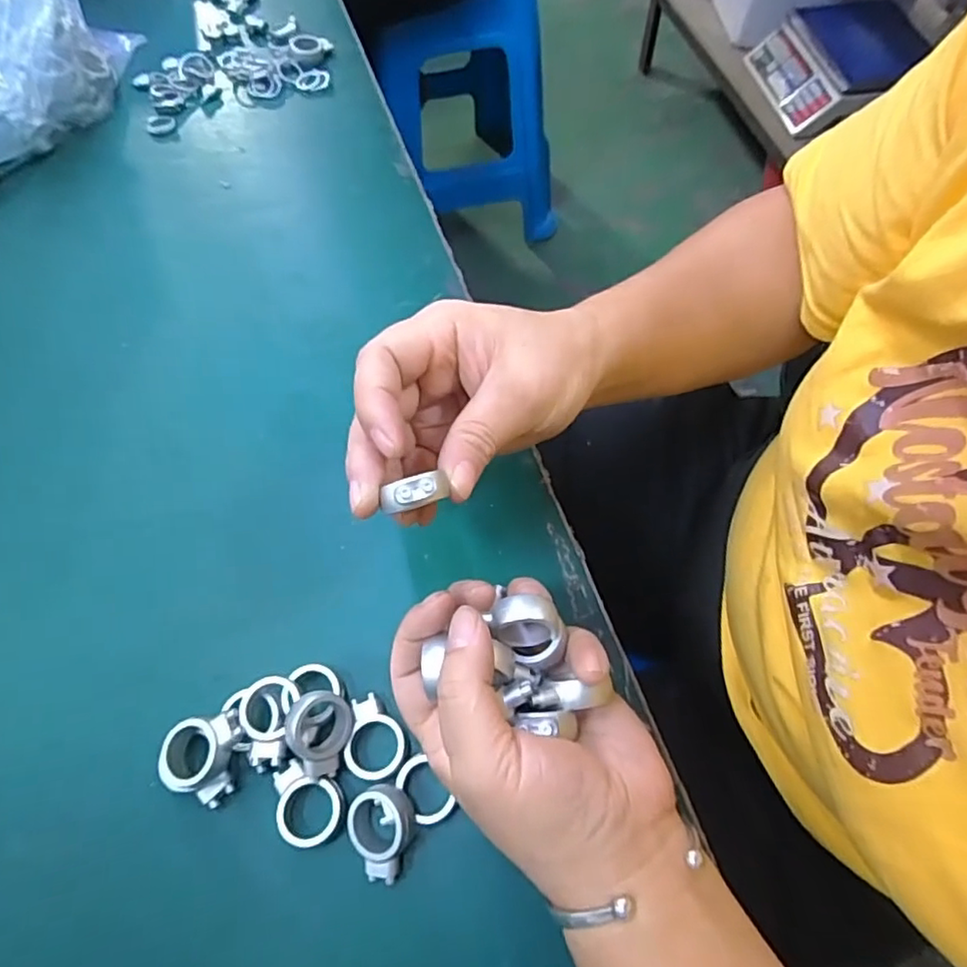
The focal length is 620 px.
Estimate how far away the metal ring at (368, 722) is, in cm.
26.1
